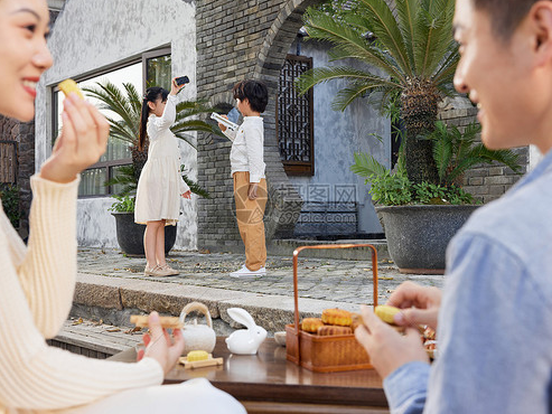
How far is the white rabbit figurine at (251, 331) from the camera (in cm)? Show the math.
Edge pixels: (242, 308), (242, 355)
True span ≈ 15.3 cm
Span in pixels = 355 − 308 = 47 px
Focal length ≈ 620 px
Distance from the camera = focal length × true span ÷ span in pixels = 620 × 15.3 ÷ 47 = 201.8 cm
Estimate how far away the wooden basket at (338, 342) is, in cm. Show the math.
Edge pixels: (331, 243), (331, 372)
True span ≈ 36.6 cm
Span in pixels = 372 − 243 = 129 px
Distance from the camera = focal length × true span ÷ span in pixels = 620 × 36.6 ÷ 129 = 175.9 cm
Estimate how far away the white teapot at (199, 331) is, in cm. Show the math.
Edge pixels: (194, 301), (200, 350)
True span ≈ 16.0 cm
Span in pixels = √((200 − 194)² + (350 − 301)²) = 49 px
Distance from the camera = focal length × true span ÷ span in pixels = 620 × 16.0 ÷ 49 = 202.4 cm
